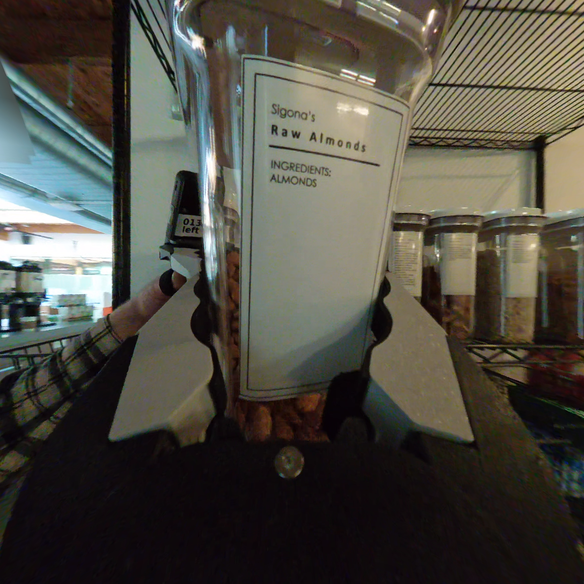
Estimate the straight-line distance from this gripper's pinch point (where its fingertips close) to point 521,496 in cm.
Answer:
12.6

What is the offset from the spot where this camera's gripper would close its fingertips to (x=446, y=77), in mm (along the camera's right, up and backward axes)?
(412, 561, -504)

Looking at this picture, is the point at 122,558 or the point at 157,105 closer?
the point at 122,558

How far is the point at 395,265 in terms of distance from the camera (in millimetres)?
446

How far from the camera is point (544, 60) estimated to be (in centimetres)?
61.4

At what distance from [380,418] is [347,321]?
4.6 centimetres

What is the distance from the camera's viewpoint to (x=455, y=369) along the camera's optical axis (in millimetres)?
74

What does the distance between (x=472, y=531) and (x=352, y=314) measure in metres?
0.075

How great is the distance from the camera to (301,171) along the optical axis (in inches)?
3.71

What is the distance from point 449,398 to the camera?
66mm

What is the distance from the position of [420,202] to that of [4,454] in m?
1.121

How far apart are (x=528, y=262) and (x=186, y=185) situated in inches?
23.23

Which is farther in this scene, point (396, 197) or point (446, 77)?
point (446, 77)

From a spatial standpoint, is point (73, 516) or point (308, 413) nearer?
point (73, 516)

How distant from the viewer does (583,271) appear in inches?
17.89

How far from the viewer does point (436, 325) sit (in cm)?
9.1

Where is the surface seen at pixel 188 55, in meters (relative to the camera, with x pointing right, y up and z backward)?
(-0.036, 0.081, -0.084)

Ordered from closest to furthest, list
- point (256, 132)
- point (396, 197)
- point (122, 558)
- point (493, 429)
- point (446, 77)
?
point (122, 558) < point (493, 429) < point (256, 132) < point (396, 197) < point (446, 77)

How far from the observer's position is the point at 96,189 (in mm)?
2819

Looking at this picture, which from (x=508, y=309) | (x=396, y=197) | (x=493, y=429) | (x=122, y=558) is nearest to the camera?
(x=122, y=558)

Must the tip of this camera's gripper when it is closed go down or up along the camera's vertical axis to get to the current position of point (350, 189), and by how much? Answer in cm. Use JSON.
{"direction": "up", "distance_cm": 2.7}

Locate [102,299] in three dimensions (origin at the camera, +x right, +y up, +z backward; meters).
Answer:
(-2.671, -0.105, -3.451)

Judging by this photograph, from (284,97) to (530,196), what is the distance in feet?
3.967

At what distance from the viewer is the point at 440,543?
0.040 m

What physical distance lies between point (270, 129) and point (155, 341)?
0.274 feet

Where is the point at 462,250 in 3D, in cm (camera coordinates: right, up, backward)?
(31.5, 7.6, -45.3)

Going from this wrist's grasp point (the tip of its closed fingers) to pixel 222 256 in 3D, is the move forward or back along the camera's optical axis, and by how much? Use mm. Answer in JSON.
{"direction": "back", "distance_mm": 42}
